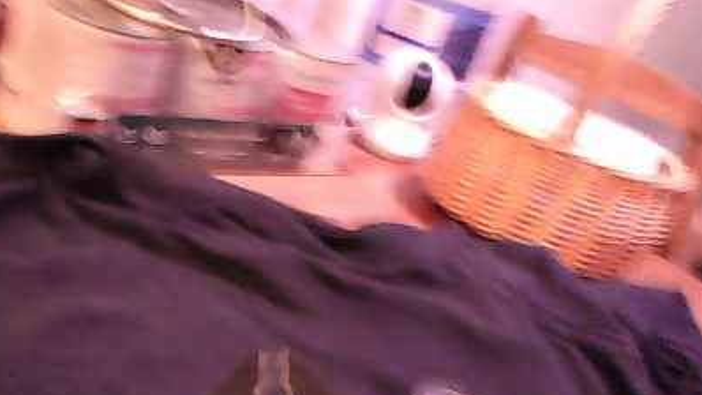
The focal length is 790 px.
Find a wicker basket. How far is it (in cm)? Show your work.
Pixel: (522, 184)
Edge pixels: (442, 135), (670, 228)
Apparent span = √((670 − 442)² + (228 − 135)²) = 246 px
Actual span ≈ 21.4 cm
Distance from the camera = focal length × actual span ÷ apparent span = 790 × 21.4 ÷ 246 = 68.7 cm
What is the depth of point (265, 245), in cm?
54.8
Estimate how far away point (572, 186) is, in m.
0.667
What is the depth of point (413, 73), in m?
0.881
